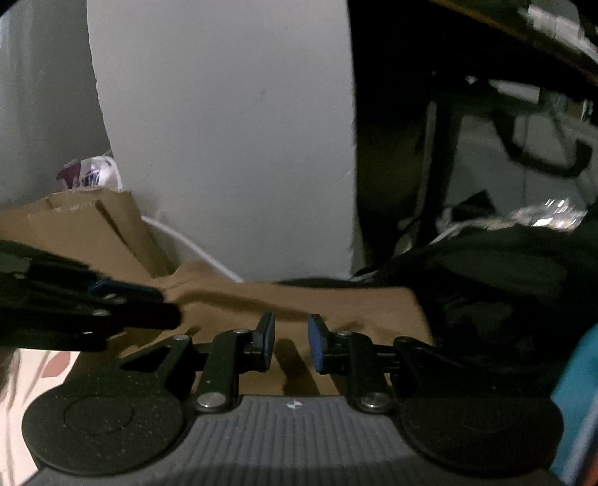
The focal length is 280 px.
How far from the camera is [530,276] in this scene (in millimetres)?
131

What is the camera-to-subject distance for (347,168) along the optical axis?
0.218m

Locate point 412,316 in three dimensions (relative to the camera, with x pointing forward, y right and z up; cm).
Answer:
(18.0, 7.8, -4.2)

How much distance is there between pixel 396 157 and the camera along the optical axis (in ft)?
1.352

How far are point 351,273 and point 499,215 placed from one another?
9.43 inches

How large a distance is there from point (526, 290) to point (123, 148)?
0.345 metres

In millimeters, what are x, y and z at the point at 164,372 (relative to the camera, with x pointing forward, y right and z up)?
(65, -37, -32)

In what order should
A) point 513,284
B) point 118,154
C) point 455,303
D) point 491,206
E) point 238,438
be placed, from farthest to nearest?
point 491,206
point 118,154
point 455,303
point 513,284
point 238,438

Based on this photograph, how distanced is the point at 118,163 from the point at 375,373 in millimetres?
283

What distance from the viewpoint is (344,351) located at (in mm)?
91

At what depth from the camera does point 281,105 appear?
0.623 ft

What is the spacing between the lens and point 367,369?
0.226 ft

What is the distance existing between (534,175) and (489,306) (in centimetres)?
28.9

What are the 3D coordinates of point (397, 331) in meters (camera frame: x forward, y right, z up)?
(0.171, 0.064, -0.050)

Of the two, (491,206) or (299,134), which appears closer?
(299,134)

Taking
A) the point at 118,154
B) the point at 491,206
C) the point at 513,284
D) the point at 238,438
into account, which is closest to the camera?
the point at 238,438

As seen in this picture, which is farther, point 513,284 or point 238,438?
point 513,284

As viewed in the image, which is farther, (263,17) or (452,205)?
(452,205)

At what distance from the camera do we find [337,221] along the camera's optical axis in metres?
0.250

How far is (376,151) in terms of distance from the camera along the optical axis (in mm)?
417

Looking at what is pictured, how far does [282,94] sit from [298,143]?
0.138ft

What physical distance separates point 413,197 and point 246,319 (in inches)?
13.69

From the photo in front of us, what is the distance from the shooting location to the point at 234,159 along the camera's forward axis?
220mm
